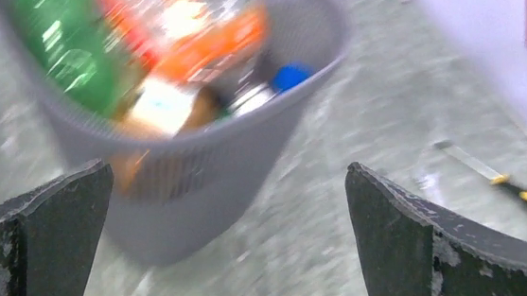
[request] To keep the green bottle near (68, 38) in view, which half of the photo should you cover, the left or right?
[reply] Right
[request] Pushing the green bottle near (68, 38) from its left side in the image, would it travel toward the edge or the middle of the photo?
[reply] The middle
